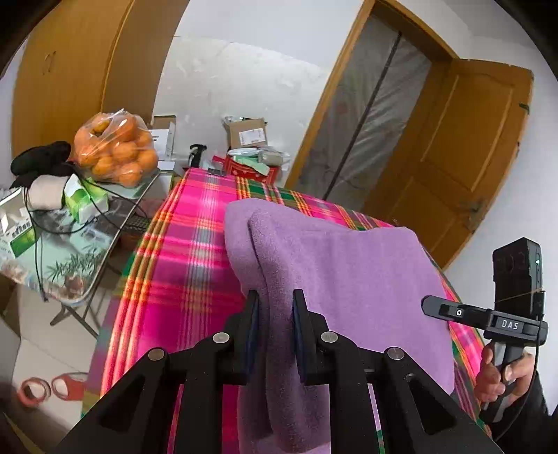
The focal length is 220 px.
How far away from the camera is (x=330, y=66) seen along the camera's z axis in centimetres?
91.8

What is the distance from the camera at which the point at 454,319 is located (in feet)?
0.459

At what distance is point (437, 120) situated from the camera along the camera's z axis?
103.2cm

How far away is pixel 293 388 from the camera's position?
0.324 ft

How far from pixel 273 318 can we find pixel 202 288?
143 millimetres

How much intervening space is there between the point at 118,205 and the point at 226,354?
57.0cm

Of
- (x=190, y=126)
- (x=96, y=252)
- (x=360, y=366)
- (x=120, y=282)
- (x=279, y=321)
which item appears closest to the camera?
(x=360, y=366)

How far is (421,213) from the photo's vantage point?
1.145m

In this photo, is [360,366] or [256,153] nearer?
[360,366]

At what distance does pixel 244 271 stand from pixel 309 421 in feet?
0.358

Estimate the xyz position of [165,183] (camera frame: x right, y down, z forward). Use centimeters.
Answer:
(-59.1, -30.2, 99.9)

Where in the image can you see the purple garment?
(349,279)

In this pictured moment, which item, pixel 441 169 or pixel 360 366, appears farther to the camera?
pixel 441 169

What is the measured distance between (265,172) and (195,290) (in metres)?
0.882

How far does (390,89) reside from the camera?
1.207 m

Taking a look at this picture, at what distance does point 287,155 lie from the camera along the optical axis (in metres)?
1.128

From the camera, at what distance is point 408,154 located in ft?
4.386

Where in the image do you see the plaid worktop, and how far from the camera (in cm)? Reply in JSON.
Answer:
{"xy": [188, 244], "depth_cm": 27.9}

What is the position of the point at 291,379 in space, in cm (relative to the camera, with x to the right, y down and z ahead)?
(0.8, 7.7, 10.2)
